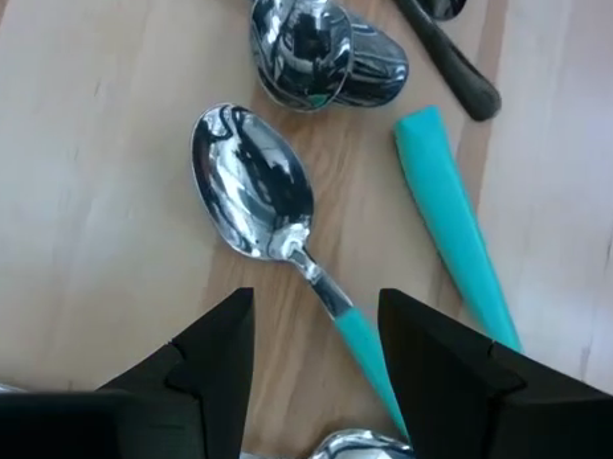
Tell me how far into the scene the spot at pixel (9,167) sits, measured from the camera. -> 13.4 centimetres
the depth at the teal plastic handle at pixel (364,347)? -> 15.8 centimetres
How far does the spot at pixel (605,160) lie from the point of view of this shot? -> 21.0 centimetres
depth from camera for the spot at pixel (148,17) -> 15.1 centimetres
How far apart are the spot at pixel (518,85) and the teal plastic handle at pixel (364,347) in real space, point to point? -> 13.6 centimetres
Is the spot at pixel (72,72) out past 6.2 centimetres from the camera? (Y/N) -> Y
